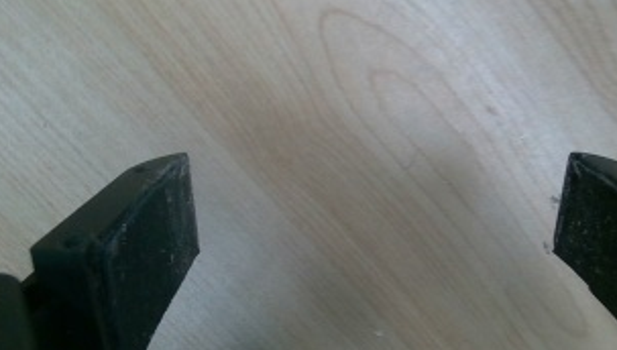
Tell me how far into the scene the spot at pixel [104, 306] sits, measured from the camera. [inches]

2.7 in

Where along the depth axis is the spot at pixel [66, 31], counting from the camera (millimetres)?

129 mm

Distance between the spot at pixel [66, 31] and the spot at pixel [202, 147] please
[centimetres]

4.9 cm

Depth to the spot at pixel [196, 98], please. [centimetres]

12.9 cm

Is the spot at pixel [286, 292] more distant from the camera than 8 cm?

yep

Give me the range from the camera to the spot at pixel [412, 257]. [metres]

0.131 m

